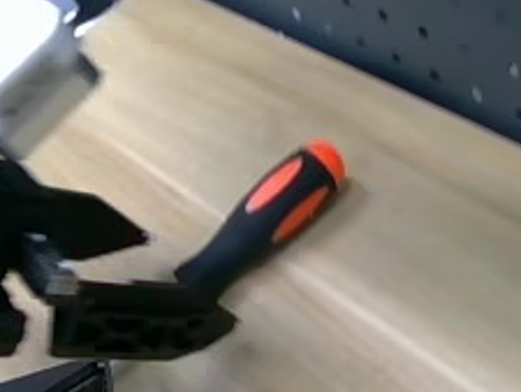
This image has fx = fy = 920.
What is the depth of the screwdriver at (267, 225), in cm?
38.3
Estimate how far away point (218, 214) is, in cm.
41.5
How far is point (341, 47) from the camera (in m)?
0.472
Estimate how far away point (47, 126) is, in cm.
29.4
